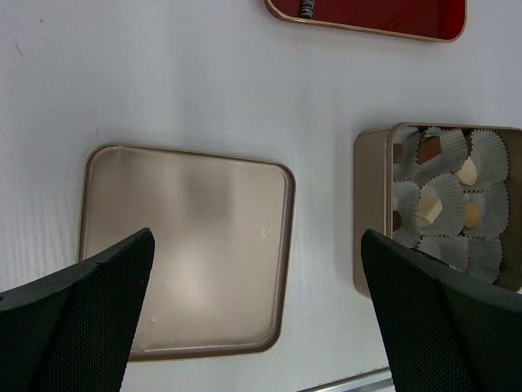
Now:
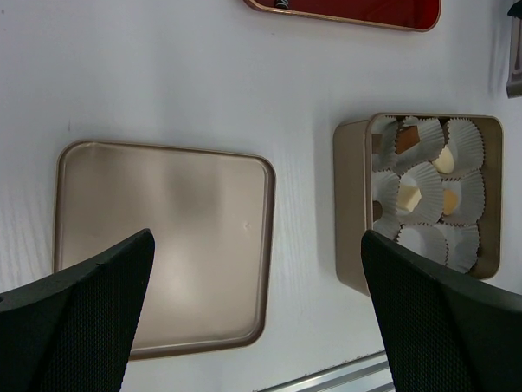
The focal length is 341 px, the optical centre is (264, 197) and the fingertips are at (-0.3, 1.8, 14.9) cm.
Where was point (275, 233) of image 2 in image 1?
[293, 240]
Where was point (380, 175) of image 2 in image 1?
[401, 185]
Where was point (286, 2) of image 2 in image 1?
[311, 12]
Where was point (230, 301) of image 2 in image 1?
[246, 306]
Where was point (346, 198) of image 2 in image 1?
[366, 207]
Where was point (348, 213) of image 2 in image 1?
[367, 223]
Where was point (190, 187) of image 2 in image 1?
[207, 191]
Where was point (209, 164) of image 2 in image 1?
[227, 169]
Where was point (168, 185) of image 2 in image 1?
[185, 188]
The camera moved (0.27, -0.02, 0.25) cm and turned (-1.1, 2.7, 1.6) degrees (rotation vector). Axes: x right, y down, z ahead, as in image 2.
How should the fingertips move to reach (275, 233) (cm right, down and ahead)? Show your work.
In image 1: (293, 240)
Lens distortion: small
Without the rotation = (293, 240) rotated by (1.1, -2.7, -1.6) degrees = (278, 233)
Shift in x = 278 - 275 = 3 px, too small to triangulate
Depth by eye ≈ 34.4 cm
Right of the camera = (x - centre x) · depth / focal length = (275 - 264) · 34.4 / 341 = 1.1 cm
Down from the camera = (y - centre y) · depth / focal length = (233 - 197) · 34.4 / 341 = 3.6 cm
Offset = (right, down, depth) - fingertips = (1.1, 3.6, 34.4) - (-0.3, 1.8, 14.9) = (1.4, 1.8, 19.5) cm
Is that point where the fingertips would close? no
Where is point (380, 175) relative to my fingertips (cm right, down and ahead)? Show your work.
In image 1: (401, 185)
Lens distortion: small
Without the rotation = (401, 185) rotated by (1.1, -2.7, -1.6) degrees = (382, 175)
Shift in x = 382 - 380 = 2 px, too small to triangulate
Depth by eye ≈ 35.7 cm
Right of the camera = (x - centre x) · depth / focal length = (380 - 264) · 35.7 / 341 = 12.1 cm
Down from the camera = (y - centre y) · depth / focal length = (175 - 197) · 35.7 / 341 = -2.3 cm
Offset = (right, down, depth) - fingertips = (12.1, -2.3, 35.7) - (-0.3, 1.8, 14.9) = (12.4, -4.1, 20.8) cm
Is that point where the fingertips would close? no
